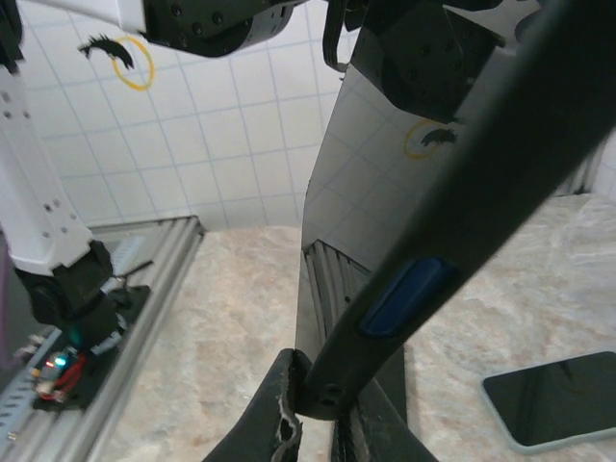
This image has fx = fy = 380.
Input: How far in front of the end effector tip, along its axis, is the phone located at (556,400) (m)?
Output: 0.172 meters
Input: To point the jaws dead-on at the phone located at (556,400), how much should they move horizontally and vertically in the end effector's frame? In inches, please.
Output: 8.7 inches right, 8.5 inches down
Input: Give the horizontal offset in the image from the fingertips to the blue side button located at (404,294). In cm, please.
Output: 1.2 centimeters right
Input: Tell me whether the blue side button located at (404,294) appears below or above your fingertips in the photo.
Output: above
